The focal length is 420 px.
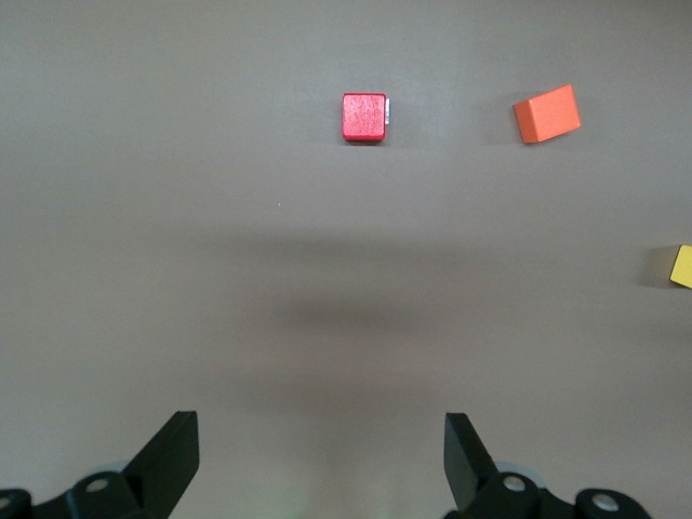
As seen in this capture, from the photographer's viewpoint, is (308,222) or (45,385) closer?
(308,222)

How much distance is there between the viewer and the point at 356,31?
499 mm

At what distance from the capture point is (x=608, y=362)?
0.59 m

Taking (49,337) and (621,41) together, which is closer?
(621,41)

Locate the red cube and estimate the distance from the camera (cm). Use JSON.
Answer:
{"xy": [364, 118], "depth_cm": 48.4}

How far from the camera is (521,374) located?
1.967 feet

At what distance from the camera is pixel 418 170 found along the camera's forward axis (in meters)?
0.54

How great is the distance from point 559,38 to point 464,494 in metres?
0.54

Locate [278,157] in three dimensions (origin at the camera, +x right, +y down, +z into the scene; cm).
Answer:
(-9.1, -13.7, 53.8)

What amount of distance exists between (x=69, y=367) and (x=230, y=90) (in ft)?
1.54

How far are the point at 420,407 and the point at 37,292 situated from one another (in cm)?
57.6

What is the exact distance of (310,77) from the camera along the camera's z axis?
51.3 cm

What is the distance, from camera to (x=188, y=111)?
527mm

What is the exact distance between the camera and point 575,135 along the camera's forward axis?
0.52 meters

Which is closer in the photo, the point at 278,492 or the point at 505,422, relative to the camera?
the point at 505,422

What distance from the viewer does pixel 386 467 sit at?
0.65 meters

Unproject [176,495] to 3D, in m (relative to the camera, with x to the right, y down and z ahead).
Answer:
(-0.054, 0.072, 0.129)

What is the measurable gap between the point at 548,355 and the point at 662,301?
16.6 centimetres
